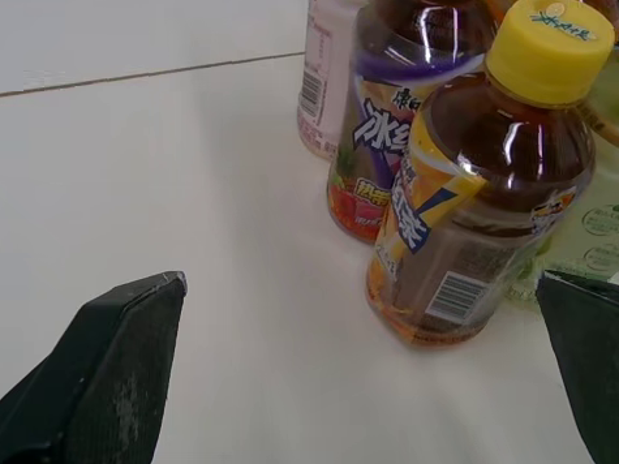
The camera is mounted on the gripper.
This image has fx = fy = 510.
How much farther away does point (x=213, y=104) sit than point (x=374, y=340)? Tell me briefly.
Point (x=213, y=104) sits deeper in the scene than point (x=374, y=340), by 9.3 cm.
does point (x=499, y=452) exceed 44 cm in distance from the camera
no
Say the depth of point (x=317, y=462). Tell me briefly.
Measured from the camera, point (x=317, y=462) is 21.5 cm away.
